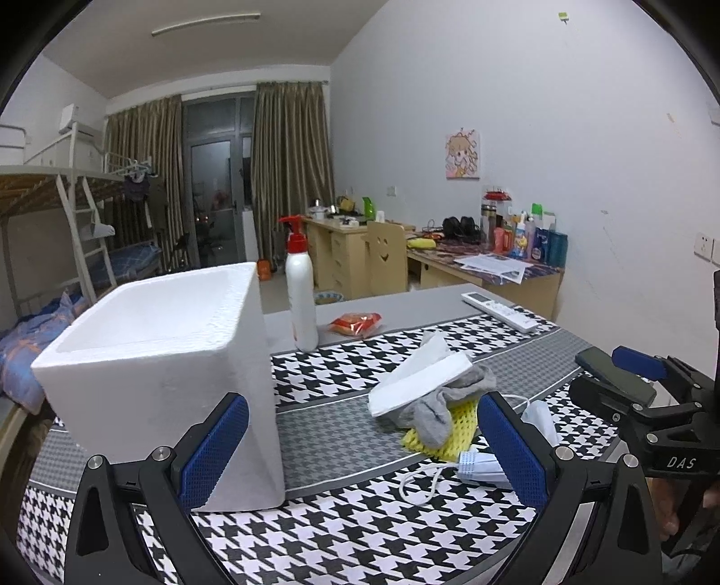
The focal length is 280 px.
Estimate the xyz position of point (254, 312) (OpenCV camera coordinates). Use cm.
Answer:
(-8.7, -0.1, 21.2)

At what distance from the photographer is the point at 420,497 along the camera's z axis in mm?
195

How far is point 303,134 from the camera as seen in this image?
10.441 ft

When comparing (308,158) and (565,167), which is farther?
(308,158)

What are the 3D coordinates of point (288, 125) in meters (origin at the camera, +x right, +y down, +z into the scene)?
(-0.999, -2.555, 3.038)

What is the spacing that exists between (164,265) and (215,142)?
1.825 m

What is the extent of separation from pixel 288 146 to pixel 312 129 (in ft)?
1.407

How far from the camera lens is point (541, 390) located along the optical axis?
0.307 m

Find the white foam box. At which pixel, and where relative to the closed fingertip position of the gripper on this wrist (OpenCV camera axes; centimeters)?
(158, 351), offset (-10.1, -1.6, -2.0)

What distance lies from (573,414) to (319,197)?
3851 millimetres

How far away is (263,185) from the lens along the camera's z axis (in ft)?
10.672

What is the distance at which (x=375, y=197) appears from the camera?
8.394ft

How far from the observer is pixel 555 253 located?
965 millimetres

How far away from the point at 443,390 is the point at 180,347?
219 millimetres

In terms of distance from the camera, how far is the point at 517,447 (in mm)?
73

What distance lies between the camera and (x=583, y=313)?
3.030 ft

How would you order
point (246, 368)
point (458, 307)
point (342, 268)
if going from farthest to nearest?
point (342, 268), point (458, 307), point (246, 368)
